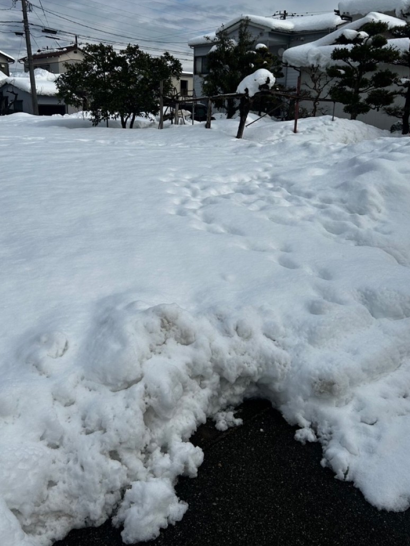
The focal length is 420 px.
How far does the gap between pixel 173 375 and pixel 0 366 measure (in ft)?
3.05

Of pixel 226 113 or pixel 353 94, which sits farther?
pixel 226 113

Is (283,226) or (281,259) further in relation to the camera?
(283,226)

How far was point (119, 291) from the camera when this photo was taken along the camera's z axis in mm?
2916

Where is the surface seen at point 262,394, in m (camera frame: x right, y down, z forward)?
(0.34, 0.73, 2.57)

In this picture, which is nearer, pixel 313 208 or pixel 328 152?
pixel 313 208

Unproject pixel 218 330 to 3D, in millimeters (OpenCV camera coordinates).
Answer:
(82, 349, 2610)

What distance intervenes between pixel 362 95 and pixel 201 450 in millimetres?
17366

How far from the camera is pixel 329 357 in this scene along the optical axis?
8.30 feet

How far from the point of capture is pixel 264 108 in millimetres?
18589

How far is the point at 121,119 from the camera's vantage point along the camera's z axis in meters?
15.7

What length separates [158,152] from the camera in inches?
328

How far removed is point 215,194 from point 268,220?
3.59ft

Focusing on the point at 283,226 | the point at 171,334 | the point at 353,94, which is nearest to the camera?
the point at 171,334

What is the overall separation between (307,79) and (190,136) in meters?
11.6

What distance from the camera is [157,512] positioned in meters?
1.83

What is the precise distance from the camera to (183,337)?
247 cm

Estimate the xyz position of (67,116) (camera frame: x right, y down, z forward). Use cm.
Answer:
(-620, -702, 1877)

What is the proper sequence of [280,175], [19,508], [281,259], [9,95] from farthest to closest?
[9,95] → [280,175] → [281,259] → [19,508]

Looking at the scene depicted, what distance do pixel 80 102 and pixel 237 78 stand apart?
6.33m

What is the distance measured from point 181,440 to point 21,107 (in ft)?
115

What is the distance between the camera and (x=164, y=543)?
5.77 feet

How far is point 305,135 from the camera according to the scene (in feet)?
37.3
